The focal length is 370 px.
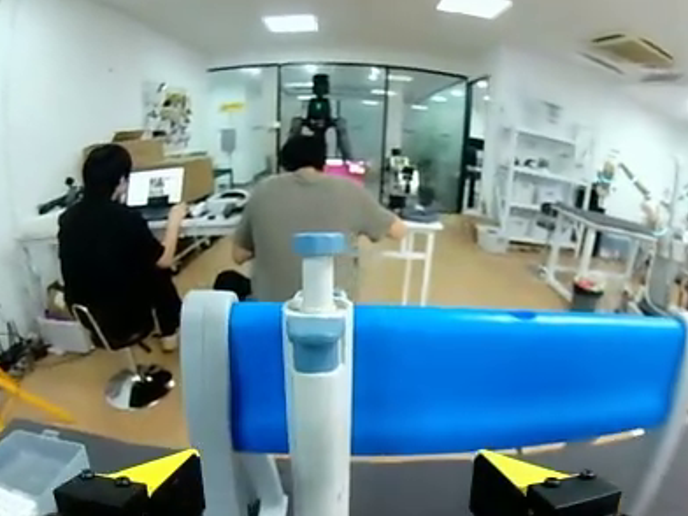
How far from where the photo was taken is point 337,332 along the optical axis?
0.386 feet

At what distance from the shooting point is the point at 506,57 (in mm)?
3779

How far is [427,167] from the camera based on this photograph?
18.593 ft

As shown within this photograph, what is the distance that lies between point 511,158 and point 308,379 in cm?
441.6

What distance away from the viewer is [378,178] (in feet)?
18.90

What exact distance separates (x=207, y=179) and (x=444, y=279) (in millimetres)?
2409

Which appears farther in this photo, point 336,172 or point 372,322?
point 336,172

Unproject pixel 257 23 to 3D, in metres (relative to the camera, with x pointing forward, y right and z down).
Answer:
(3.897, -1.027, -2.974)

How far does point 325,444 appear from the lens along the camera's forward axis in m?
0.12

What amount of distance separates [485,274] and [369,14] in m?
3.14

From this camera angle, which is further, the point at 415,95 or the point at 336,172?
the point at 415,95

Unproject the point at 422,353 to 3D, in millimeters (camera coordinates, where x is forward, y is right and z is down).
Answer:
(151, 33, 40)

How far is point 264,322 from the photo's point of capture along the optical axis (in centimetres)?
14.8

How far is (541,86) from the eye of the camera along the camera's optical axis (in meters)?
3.82

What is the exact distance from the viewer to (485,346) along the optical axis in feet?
0.50

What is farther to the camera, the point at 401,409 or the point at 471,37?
the point at 471,37

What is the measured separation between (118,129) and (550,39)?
453.6cm
